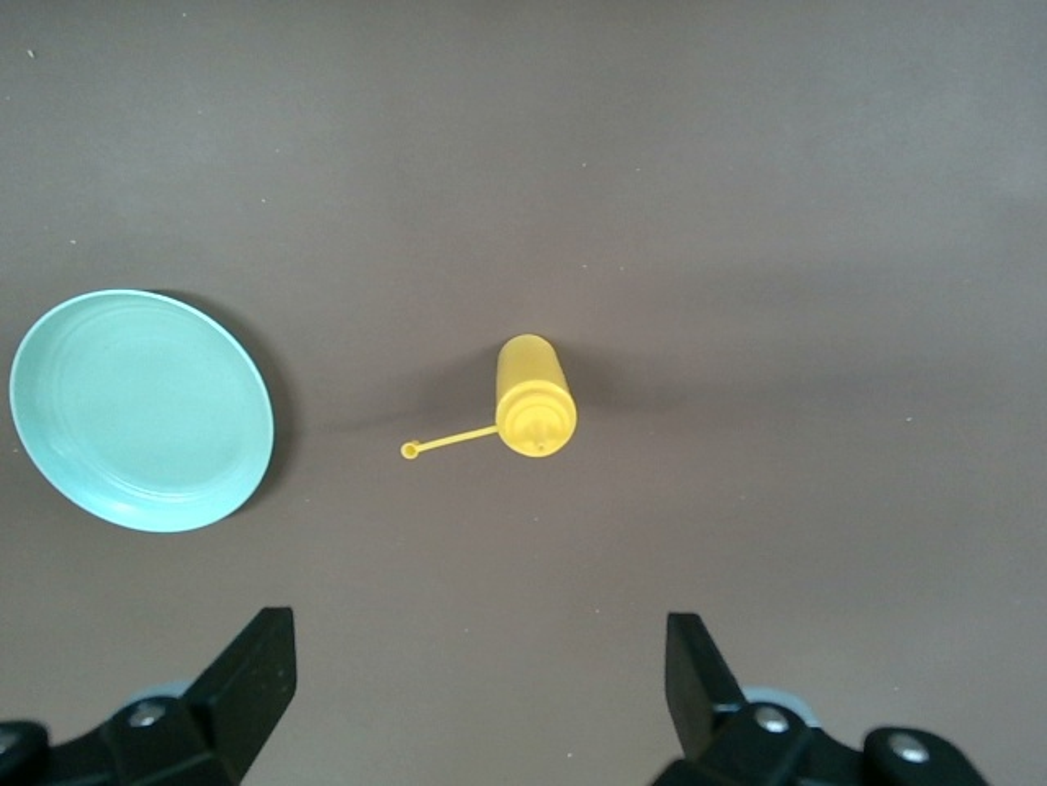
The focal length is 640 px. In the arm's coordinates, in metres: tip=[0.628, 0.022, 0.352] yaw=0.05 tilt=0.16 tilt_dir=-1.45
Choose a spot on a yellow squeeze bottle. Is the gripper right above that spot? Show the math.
Yellow squeeze bottle: pixel (535, 416)
Spot straight below the gripper: (500, 391)
Offset right in the image: about 0.021 m
Offset up in the image: about -0.007 m
Image right, in the arm's axes = (cos(yaw), sin(yaw)) = (cos(0.05), sin(0.05)) = (0.999, 0.050)
Image up, in the arm's axes = (-sin(yaw), cos(yaw)) = (-0.050, 0.999)
Move = offset right * image right + offset up * image up = 0.021 * (0.999, 0.050) + (-0.007) * (-0.050, 0.999) = (0.021, -0.006) m
New position = tip + move = (0.628, 0.022) + (0.021, -0.006) = (0.649, 0.016) m
Length of the move = sqrt(0.021^2 + (-0.006)^2) = 0.022 m
Lined up (within 0.02 m)? 0.022 >= 0.02, so no
